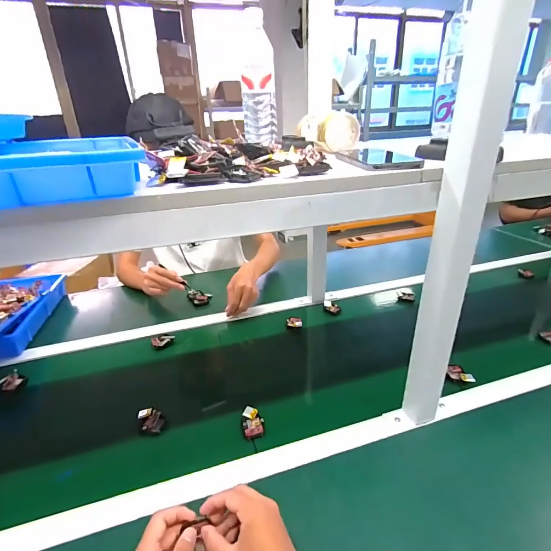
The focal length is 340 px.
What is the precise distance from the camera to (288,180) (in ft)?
1.280

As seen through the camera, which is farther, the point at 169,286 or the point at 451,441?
the point at 169,286

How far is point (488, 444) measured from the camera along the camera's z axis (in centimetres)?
49.1

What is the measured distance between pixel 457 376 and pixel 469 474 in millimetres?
223

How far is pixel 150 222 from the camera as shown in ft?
1.253

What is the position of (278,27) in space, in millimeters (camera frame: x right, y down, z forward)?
(20, -1681, 2288)

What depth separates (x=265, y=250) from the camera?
1.041 metres

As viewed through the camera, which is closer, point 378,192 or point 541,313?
point 378,192

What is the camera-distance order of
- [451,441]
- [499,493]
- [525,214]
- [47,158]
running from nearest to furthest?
1. [47,158]
2. [499,493]
3. [451,441]
4. [525,214]

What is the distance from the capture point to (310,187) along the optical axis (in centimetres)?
40.5

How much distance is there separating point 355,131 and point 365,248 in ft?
6.799

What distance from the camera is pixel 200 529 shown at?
0.388 meters

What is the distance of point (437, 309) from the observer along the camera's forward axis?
0.475 metres

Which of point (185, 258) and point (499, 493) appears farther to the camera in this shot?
point (185, 258)

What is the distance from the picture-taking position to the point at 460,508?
0.449 m

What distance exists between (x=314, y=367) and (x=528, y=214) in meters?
1.224

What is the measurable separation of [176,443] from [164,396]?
77.8 cm

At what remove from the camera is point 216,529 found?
1.290 feet

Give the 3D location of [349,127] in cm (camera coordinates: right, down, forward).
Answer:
(12.8, -25.6, 58.7)

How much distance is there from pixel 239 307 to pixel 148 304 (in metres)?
0.290

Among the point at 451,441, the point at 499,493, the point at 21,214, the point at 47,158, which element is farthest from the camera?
the point at 451,441

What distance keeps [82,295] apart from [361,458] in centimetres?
94.6

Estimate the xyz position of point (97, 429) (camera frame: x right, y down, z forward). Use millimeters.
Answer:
(-608, 525, 1156)
